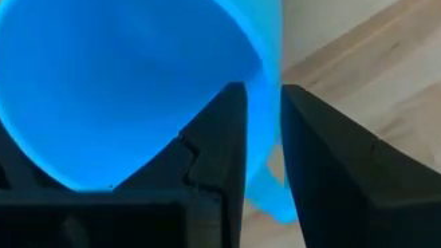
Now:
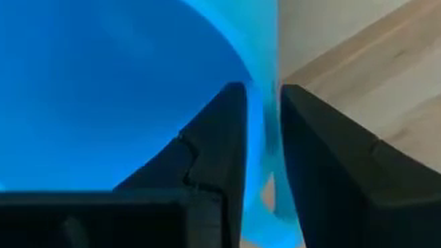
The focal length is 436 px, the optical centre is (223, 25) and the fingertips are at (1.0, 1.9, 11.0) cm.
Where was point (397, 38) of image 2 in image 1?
[390, 32]
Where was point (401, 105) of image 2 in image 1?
[396, 95]
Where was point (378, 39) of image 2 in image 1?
[373, 34]
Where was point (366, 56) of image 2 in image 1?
[362, 50]
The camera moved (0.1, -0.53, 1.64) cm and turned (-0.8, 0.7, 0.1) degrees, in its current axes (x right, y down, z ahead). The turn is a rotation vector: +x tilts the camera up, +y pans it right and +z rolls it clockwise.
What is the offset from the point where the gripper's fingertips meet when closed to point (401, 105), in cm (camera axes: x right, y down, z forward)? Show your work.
Match in image 1: (396, 95)
Lens distortion: small
Corrected for the turn = (396, 95) rotated by (0.8, -0.7, -0.1) degrees = (390, 88)
Disparity in y = 88 - 105 = -17 px
Pixels from centre = 88 - 25 = 63 px
Depth = (focal length · move down - pixels from centre · move ahead) / disparity = (436 · (-0.53) - 63 · 1.64) / (-17) = (-231.08 - 103.32) / (-17) = -334.4 / (-17) = 19.7 cm
Right of the camera = (x - centre x) · depth / focal length = (401 - 223) · 19.7 / 436 = 8.0 cm
Down from the camera = (y - centre y) · depth / focal length = (105 - 25) · 19.7 / 436 = 3.6 cm
From the fingertips = (right, down, depth) - fingertips = (8.0, 3.6, 19.7) - (1.0, 1.9, 11.0) = (7.0, 1.7, 8.7) cm
Between the fingers? no
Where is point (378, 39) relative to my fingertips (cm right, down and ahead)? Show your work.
Match in image 1: (373, 34)
Lens distortion: small
Corrected for the turn = (373, 34) rotated by (0.8, -0.7, -0.1) degrees = (367, 28)
Disparity in x = 367 - 378 = -11 px
Pixels from centre = 367 - 223 = 144 px
Depth = (focal length · move right - pixels from centre · move ahead) / disparity = (436 · 0.1 - 144 · 1.64) / (-11) = (43.6 - 236.16) / (-11) = -192.56 / (-11) = 17.5 cm
Right of the camera = (x - centre x) · depth / focal length = (378 - 223) · 17.5 / 436 = 6.2 cm
Down from the camera = (y - centre y) · depth / focal length = (39 - 25) · 17.5 / 436 = 0.6 cm
From the fingertips = (right, down, depth) - fingertips = (6.2, 0.6, 17.5) - (1.0, 1.9, 11.0) = (5.2, -1.3, 6.5) cm
Between the fingers? no
